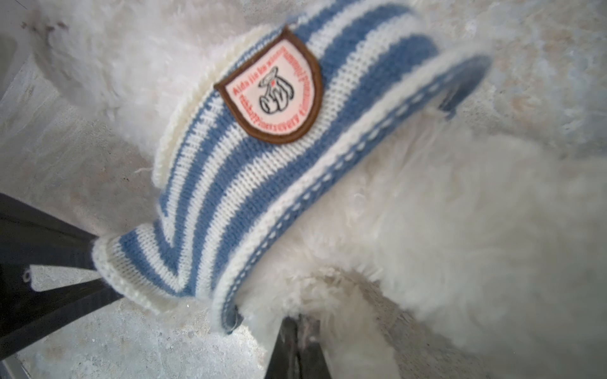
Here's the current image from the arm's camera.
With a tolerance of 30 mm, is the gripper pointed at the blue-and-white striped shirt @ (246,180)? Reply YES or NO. NO
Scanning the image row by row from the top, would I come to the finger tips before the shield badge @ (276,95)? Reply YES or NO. NO
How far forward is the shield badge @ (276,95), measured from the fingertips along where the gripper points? ~15 mm
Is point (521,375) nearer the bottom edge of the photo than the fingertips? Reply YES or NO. YES
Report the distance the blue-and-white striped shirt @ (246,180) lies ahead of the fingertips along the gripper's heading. ~6 mm
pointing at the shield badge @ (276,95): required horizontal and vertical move Left: 4 mm, up: 86 mm
